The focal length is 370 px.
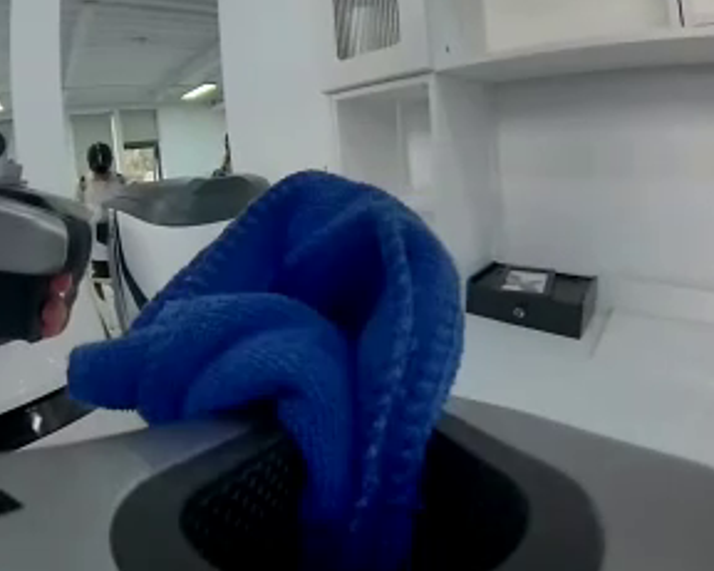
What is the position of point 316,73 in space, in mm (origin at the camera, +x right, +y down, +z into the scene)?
(-147, -724, 1154)

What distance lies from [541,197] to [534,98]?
0.222m

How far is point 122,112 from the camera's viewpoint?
13.554 feet

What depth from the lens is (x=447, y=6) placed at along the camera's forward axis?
1.906 feet

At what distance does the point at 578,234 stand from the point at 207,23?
3.409 m

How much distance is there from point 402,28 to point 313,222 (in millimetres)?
664

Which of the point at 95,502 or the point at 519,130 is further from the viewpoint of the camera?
the point at 519,130

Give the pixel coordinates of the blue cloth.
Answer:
[313,331]

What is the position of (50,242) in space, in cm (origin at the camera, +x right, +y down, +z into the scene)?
(-12.5, -1.3, 13.0)

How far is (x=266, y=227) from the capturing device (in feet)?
0.350

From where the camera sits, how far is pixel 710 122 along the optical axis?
0.481 meters

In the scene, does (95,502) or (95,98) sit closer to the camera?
(95,502)

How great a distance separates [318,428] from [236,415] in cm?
2.2

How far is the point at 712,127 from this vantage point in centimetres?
48.2

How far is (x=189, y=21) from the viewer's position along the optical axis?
8.391 ft

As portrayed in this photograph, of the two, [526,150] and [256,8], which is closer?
[526,150]

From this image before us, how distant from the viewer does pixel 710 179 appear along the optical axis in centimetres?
51.9

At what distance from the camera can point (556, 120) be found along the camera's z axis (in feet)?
2.245
